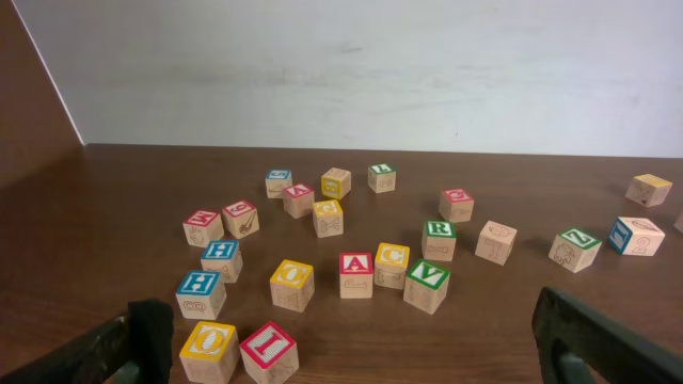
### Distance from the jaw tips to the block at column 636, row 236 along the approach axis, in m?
0.230 metres from the fingertips.

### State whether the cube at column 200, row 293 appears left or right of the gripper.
Easy: left.

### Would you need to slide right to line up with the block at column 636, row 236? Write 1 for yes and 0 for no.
1

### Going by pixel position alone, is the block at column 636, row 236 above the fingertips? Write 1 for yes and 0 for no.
1.

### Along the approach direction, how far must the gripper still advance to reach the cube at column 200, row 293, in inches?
About 5.8 inches along the axis.

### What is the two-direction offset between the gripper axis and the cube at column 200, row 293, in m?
It's 0.117 metres left and 0.129 metres down in the gripper's frame.

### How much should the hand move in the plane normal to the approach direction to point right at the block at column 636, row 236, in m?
You'd move 0.306 metres right and 0.125 metres down.

